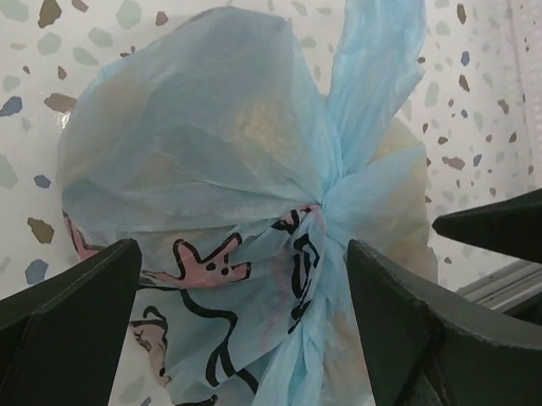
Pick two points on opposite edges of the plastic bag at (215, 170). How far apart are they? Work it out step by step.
True size: about 20.4 cm
Edges: (60, 165), (423, 179)
Size in the image = sqrt((423 - 60)^2 + (179 - 165)^2) = 363 px
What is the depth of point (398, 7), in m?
0.198
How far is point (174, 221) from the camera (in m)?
0.198
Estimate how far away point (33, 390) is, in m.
0.078
